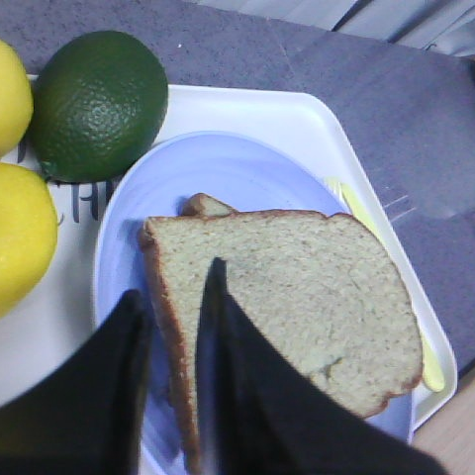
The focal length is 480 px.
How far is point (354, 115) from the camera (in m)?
0.508
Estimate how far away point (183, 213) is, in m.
0.297
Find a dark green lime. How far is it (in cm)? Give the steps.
Position in the image: (97, 103)
Edge pixels: (96, 32), (96, 182)
Apparent span = 182 - 32 = 150 px
Actual span ~ 7.5 cm
Distance from the camera = focal length * actual span / apparent span = 480 * 7.5 / 150 = 24.0 cm
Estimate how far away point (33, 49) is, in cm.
29.1
